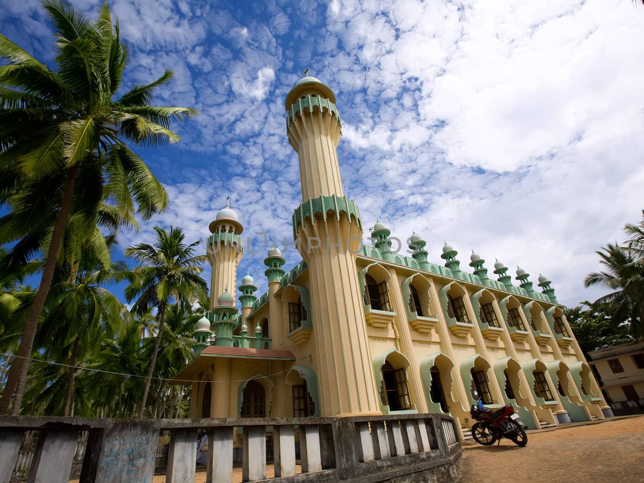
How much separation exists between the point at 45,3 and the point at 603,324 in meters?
43.4

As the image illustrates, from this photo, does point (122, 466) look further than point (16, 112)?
No

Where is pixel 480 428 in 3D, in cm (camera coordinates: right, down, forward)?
(455, 539, 1065)

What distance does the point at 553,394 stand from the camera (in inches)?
757

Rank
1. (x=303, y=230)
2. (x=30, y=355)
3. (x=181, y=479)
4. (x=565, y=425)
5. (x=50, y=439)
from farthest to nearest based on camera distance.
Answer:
(x=565, y=425) > (x=303, y=230) > (x=30, y=355) > (x=181, y=479) > (x=50, y=439)

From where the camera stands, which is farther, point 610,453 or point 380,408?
point 380,408

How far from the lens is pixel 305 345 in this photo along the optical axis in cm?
1469

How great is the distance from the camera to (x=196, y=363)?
15476mm

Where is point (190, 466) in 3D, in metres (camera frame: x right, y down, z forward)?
(-1.07, 1.83, 2.92)

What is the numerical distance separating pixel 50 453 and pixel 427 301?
16.2m

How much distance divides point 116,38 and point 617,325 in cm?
3362

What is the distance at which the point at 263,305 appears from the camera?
61.1 feet

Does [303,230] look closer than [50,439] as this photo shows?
No

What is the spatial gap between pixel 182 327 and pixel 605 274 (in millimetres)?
29440

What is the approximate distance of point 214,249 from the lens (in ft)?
73.9

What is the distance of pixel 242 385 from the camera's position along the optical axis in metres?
14.6

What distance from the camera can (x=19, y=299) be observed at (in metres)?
16.9

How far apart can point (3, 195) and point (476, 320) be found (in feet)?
64.4

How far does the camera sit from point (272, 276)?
17.8 m

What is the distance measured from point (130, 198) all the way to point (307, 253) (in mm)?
6236

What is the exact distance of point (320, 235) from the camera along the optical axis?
1351 cm

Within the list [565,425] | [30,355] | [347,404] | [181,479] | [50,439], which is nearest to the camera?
[50,439]

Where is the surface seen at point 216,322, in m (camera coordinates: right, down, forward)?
(-4.39, 3.38, 15.01)
